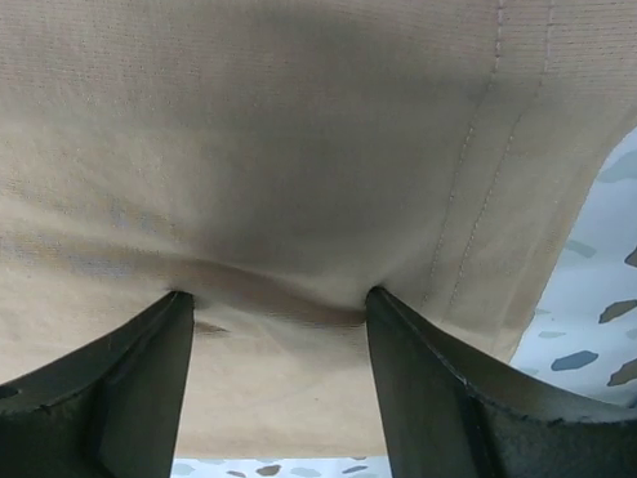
Along the camera's viewing axis, the cream cloth at (x=271, y=133) is 10.4 centimetres out.
Measured left/right from the fingertips, the cream cloth at (x=271, y=133) sits 0.1 centimetres left.
